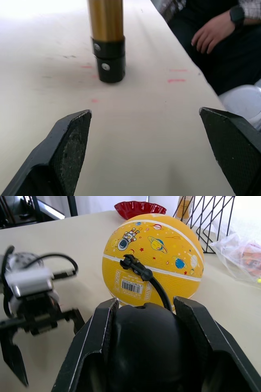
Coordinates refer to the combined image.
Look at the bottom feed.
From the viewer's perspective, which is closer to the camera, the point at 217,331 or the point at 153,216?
the point at 217,331

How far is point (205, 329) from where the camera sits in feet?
0.202

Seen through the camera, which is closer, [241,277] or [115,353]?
[115,353]

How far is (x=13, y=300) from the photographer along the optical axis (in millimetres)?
215

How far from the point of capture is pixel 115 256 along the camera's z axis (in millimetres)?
229

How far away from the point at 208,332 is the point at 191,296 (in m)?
0.188

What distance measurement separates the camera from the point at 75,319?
0.243 m

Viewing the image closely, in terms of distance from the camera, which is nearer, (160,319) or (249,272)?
(160,319)

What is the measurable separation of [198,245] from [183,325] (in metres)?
0.194

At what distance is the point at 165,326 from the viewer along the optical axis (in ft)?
0.233

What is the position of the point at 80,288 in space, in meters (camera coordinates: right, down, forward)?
(-0.109, -0.009, 0.349)

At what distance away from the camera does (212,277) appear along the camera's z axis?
0.399m

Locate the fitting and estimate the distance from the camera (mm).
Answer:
(131, 263), 194 mm

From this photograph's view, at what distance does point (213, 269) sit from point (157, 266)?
0.939 feet

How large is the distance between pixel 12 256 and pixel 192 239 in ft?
0.861

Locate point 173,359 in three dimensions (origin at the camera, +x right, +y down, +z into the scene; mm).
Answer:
(17, 26, 62)

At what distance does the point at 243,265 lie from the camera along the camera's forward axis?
424mm
